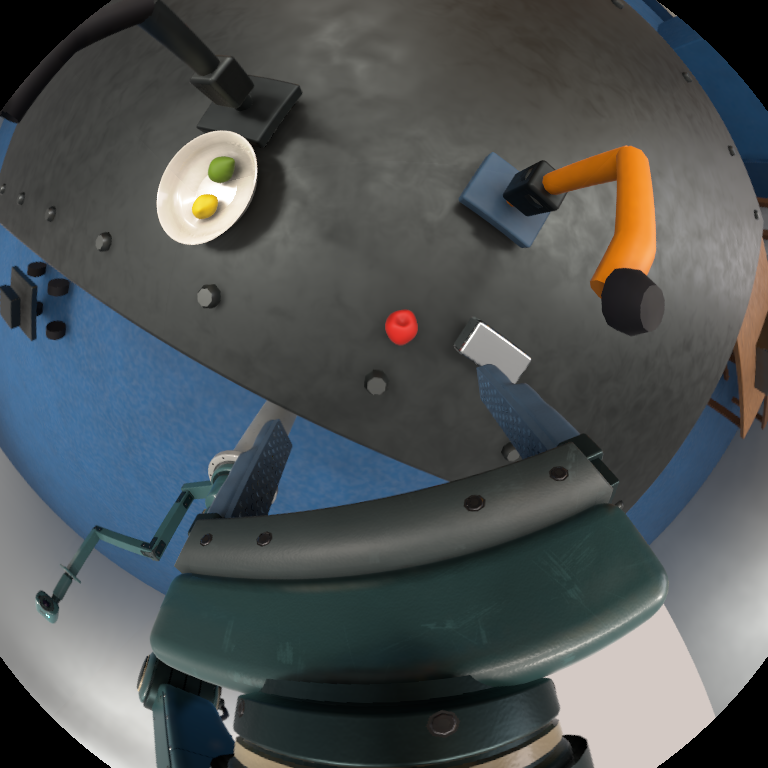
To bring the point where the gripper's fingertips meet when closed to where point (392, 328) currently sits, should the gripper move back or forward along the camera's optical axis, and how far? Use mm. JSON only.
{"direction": "forward", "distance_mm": 253}

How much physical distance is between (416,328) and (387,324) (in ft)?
0.144

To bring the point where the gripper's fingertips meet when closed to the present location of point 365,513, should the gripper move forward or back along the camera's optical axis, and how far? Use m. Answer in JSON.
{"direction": "back", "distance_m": 0.092}

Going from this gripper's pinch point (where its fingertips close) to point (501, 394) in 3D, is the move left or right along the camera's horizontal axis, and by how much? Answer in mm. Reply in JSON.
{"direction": "right", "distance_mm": 53}

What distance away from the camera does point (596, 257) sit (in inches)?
15.64

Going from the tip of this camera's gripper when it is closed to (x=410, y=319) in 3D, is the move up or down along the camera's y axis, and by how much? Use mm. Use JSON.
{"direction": "up", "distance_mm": 109}

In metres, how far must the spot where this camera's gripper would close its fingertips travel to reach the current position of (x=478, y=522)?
0.105

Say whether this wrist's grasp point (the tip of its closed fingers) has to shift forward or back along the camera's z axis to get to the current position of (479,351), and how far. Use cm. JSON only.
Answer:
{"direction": "forward", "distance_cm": 25.5}

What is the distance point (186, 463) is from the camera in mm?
1692

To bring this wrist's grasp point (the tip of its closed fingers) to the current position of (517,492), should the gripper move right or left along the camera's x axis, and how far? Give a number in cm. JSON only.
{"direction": "right", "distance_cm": 3.1}

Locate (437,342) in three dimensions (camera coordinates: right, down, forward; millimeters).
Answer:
(89, -69, 462)

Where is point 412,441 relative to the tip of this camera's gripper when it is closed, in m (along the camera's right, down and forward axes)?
(0.058, 0.098, 0.389)

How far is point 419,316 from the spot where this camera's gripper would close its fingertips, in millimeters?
321

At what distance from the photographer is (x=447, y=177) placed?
1.152 ft

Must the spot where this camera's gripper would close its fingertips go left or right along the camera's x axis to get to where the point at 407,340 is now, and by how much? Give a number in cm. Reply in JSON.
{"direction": "right", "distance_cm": 3.8}

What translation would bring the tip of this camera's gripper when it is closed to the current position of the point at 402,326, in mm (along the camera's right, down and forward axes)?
(29, -97, 253)

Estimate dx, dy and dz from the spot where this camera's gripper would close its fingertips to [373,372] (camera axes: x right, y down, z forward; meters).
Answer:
(-0.015, -0.033, 0.314)

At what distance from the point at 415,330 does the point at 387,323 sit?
0.043 m

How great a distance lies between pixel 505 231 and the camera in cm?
35.7

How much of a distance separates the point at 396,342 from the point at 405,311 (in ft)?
0.160
